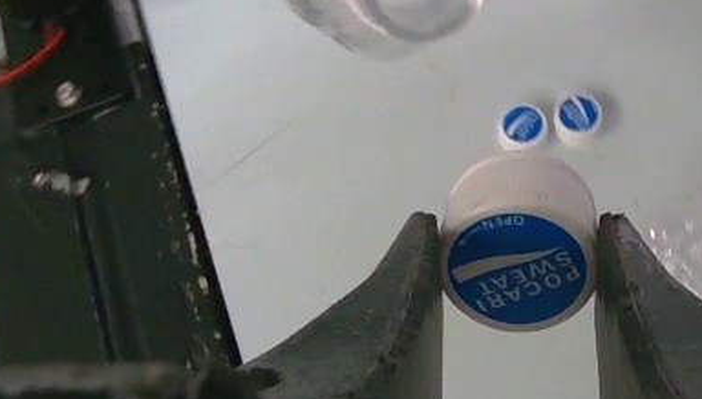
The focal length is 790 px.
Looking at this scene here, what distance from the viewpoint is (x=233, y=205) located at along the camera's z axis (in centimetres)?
50.2

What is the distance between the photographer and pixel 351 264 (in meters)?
0.474

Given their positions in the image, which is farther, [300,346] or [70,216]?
[70,216]

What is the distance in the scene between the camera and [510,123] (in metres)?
0.467

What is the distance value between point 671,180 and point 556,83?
0.096m

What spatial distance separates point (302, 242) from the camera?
48.5 cm

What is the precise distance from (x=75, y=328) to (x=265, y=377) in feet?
1.442

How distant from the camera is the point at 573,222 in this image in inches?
5.01

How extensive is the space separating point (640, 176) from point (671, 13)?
0.394ft

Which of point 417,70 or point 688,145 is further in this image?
point 417,70

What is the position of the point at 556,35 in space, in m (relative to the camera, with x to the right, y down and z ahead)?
(0.134, -0.107, 0.497)

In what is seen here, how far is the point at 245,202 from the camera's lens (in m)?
0.501

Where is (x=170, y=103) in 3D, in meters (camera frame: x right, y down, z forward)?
(-0.111, -0.062, 0.534)

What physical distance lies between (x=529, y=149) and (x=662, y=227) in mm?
92

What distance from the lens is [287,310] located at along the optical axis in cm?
47.3

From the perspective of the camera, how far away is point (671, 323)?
0.283 feet

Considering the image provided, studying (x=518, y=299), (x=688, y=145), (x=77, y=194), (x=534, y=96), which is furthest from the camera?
(x=77, y=194)

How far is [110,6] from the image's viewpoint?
22.34 inches

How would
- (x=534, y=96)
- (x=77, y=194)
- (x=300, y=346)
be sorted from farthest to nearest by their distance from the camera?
(x=77, y=194), (x=534, y=96), (x=300, y=346)

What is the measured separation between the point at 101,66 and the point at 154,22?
0.148 feet

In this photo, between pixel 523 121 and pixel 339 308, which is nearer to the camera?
pixel 339 308

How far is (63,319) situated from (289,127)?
165mm

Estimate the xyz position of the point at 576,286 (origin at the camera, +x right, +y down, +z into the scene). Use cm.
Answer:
(3.9, 1.5, 13.3)
